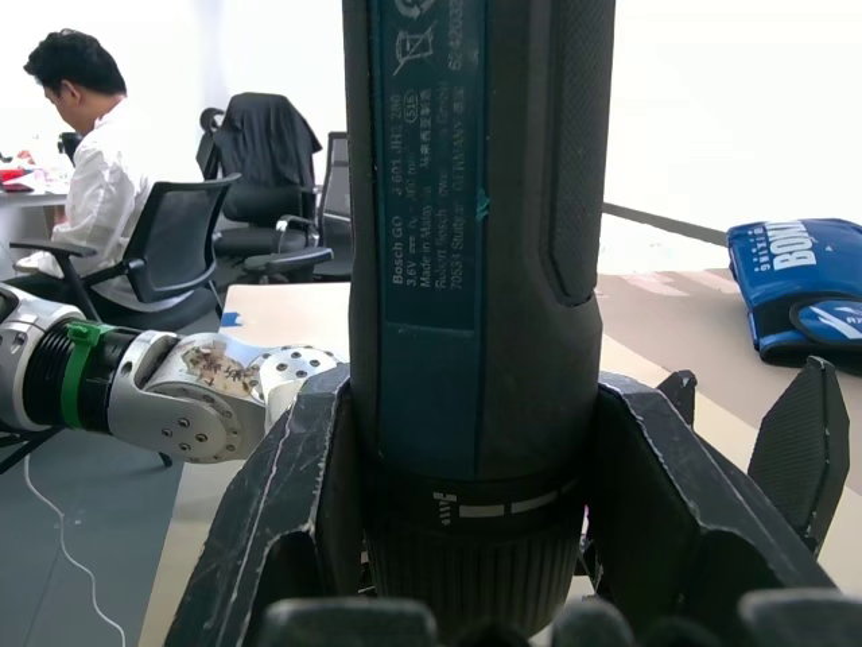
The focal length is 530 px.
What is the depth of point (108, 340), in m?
0.265
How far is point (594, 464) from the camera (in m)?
0.082
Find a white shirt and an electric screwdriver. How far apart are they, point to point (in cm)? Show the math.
White shirt: pixel (121, 165), depth ~ 137.4 cm
Electric screwdriver: pixel (480, 100), depth ~ 5.9 cm
Offset across the image ~ 92.2 cm
Depth offset = 137.4 - 5.9 = 131.5 cm
Straight-line distance = sqrt(offset across the image**2 + depth offset**2) = sqrt(92.2**2 + 131.5**2) = 160.6 cm
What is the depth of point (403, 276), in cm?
6.7
